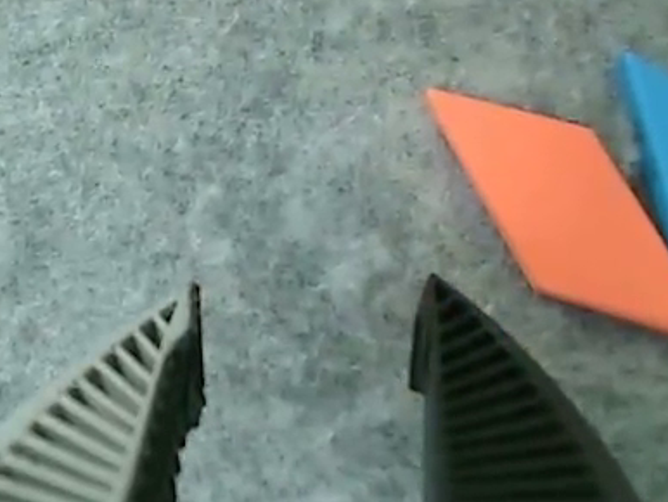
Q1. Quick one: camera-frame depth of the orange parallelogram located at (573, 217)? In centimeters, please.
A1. 16.2

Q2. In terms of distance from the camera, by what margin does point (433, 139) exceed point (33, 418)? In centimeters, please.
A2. 8.0

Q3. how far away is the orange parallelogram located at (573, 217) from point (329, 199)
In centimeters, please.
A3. 5.1

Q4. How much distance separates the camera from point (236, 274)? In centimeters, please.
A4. 17.3

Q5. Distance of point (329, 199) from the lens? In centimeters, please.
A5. 17.5

